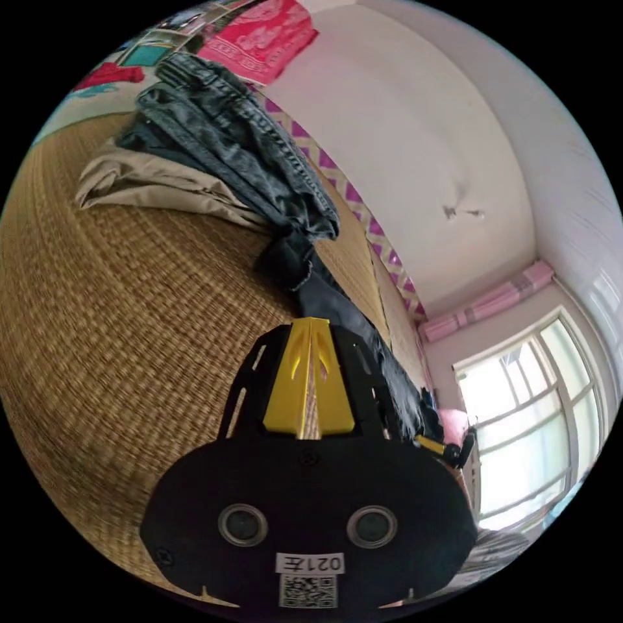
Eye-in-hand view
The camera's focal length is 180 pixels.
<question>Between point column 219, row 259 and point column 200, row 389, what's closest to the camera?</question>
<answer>point column 200, row 389</answer>
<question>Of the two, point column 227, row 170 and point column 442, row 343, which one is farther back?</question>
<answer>point column 442, row 343</answer>
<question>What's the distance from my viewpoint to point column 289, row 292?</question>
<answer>11 inches</answer>
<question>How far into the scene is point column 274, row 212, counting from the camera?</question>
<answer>10 inches</answer>
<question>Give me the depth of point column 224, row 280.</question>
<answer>8 inches</answer>
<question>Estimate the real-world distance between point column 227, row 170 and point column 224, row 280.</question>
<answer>6 inches</answer>
